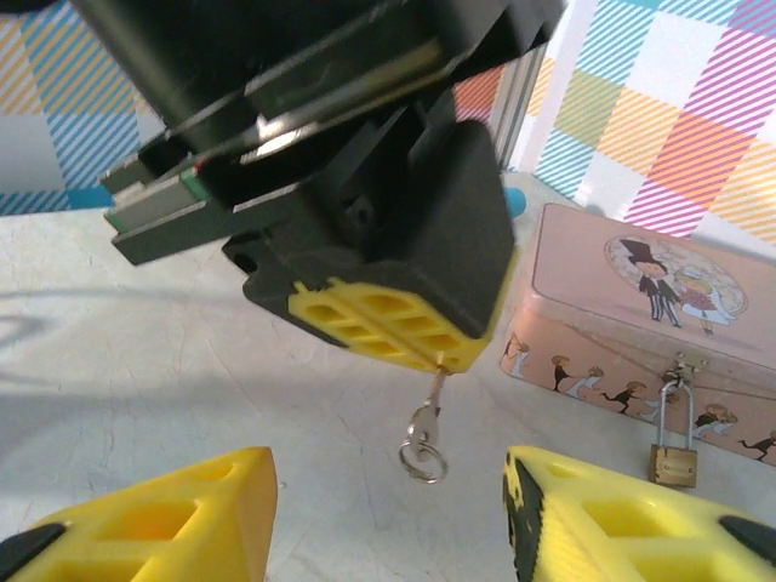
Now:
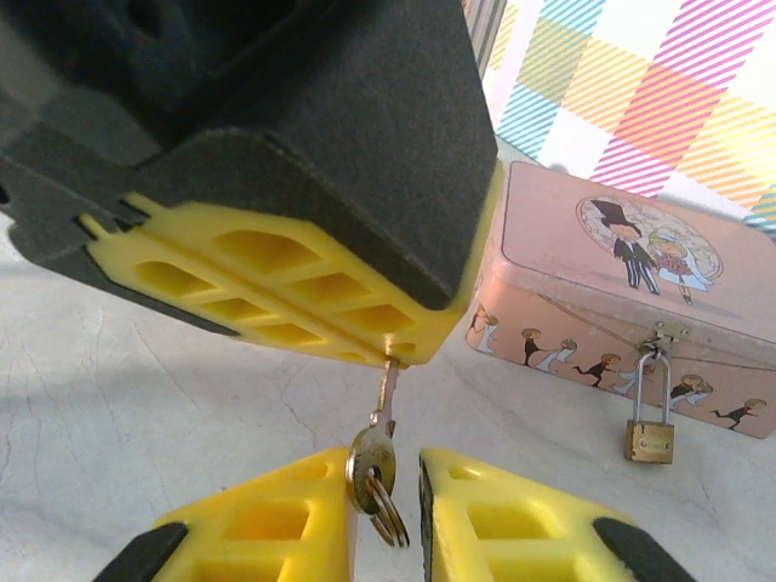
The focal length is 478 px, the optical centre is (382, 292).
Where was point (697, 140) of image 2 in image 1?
[729, 182]
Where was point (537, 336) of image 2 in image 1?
[566, 363]
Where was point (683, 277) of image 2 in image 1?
[706, 311]
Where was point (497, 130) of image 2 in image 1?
[536, 172]
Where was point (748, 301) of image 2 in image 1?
[771, 336]
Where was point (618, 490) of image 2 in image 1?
hidden
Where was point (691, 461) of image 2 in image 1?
[717, 487]
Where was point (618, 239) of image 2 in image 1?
[644, 276]
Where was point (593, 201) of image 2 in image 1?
[622, 241]
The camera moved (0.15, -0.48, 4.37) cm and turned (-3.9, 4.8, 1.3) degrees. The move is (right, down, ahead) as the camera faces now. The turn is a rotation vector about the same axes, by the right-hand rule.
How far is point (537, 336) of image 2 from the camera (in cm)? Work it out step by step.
Match in image 1: (566, 363)
Lens distortion: small
Without the rotation = (566, 363) rotated by (3.9, -4.8, -1.3) degrees = (521, 325)
Disparity in x = 521 - 537 = -16 px
Pixels from centre = 521 - 382 = 139 px
Depth = (focal length · move right - pixels from centre · move ahead) / disparity = (478 · 0.15 - 139 · 4.37) / (-16) = (71.7 - 607.43) / (-16) = -535.73 / (-16) = 33.5 cm
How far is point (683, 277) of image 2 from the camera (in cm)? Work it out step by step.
Match in image 1: (706, 311)
Lens distortion: small
Without the rotation = (706, 311) rotated by (3.9, -4.8, -1.3) degrees = (651, 272)
Disparity in x = 651 - 683 = -32 px
Pixels from centre = 651 - 382 = 269 px
Depth = (focal length · move right - pixels from centre · move ahead) / disparity = (478 · 0.15 - 269 · 4.37) / (-32) = (71.7 - 1175.53) / (-32) = -1103.83 / (-32) = 34.5 cm
